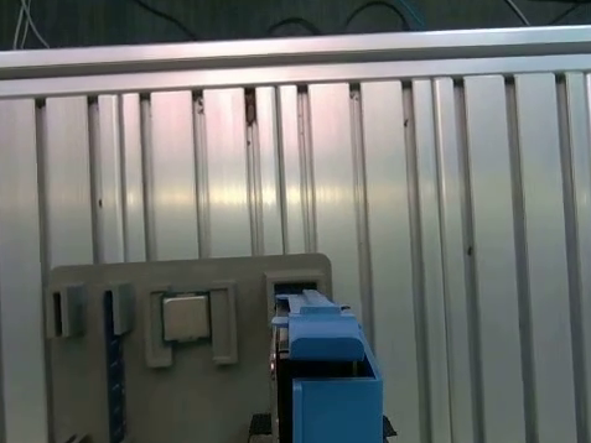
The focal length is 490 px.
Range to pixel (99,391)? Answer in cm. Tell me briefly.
34.8 cm.
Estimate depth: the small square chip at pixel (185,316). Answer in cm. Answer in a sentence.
Its depth is about 34.6 cm.
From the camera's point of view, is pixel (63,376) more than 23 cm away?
yes
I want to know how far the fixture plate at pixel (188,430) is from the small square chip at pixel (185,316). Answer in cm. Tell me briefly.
Approximately 8.5 cm.
